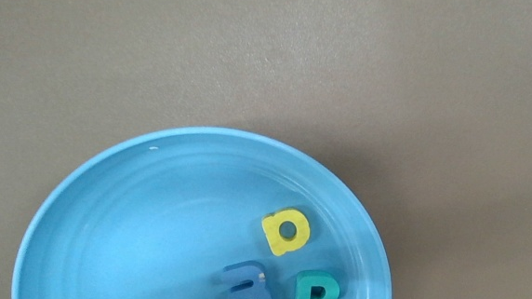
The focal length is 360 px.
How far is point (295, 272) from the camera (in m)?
0.21
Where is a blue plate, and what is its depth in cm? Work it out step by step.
Location: (85, 227)
Edge pixels: (13, 274), (390, 274)
Apparent size = 390 − 13 = 377 px
Real size ≈ 18.9 cm
Depth = focal length × real size / apparent size = 360 × 18.9 / 377 = 18.0 cm
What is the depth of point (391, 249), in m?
0.22
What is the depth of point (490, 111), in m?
0.21
